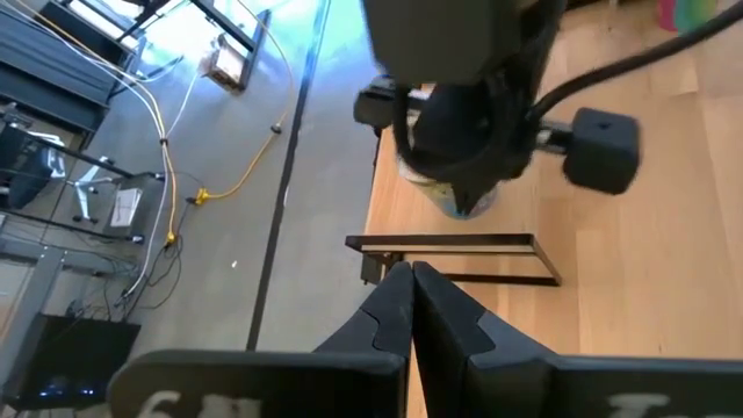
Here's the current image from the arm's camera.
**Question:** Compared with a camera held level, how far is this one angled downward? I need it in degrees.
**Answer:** 51°.

